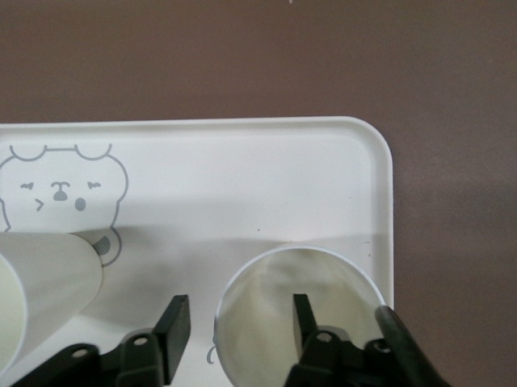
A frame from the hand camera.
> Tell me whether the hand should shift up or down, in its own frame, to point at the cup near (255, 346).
For pointing at the cup near (255, 346), the required vertical shift in the tool frame is down.
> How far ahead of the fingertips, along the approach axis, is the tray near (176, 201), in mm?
Still 68 millimeters.
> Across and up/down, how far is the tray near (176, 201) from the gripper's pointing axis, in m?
It's 0.05 meters to the left and 0.05 meters up in the gripper's frame.
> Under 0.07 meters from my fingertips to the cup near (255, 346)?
yes
